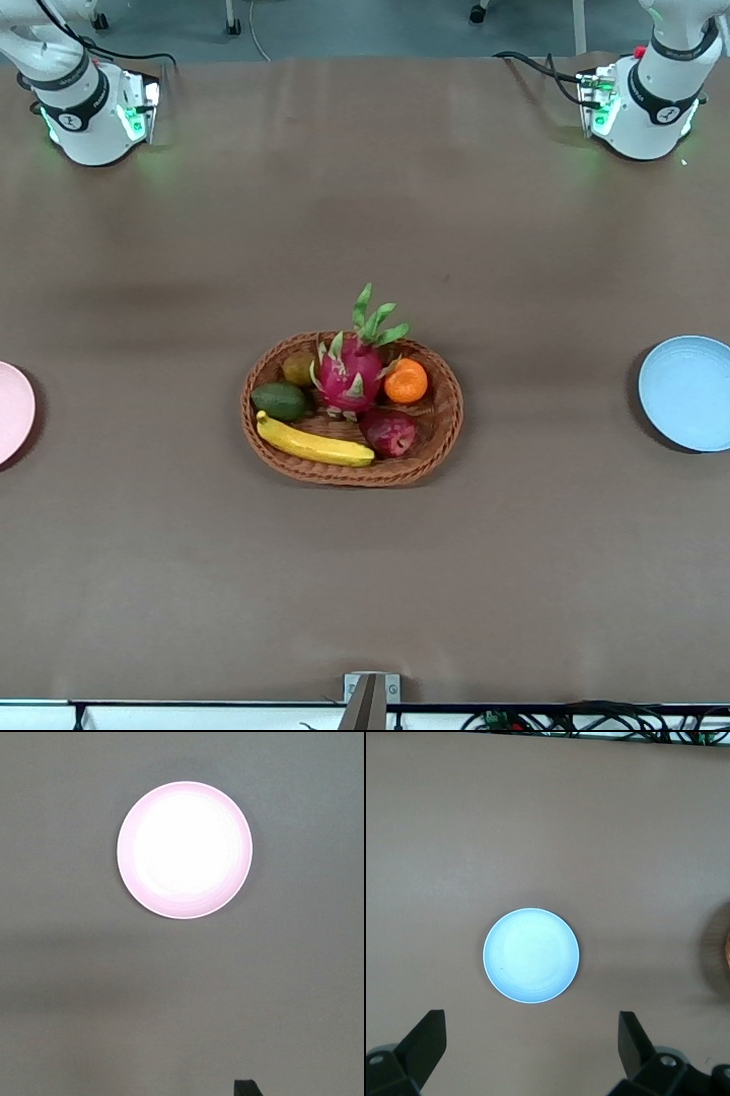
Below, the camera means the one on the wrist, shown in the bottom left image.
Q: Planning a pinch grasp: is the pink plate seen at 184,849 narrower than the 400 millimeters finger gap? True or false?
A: true
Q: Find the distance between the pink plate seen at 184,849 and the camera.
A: 602 millimeters
